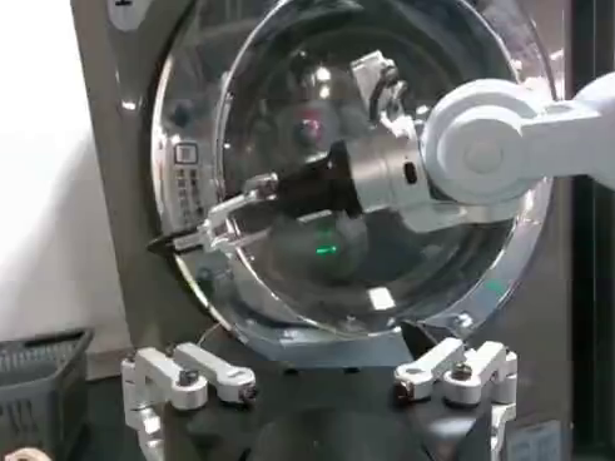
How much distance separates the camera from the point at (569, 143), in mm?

293 mm

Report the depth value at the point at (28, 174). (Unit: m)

1.134 m

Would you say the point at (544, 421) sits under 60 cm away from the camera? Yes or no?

no

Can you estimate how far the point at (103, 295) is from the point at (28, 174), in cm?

40.7 cm

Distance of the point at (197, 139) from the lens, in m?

0.443 m

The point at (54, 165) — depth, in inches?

45.2 in

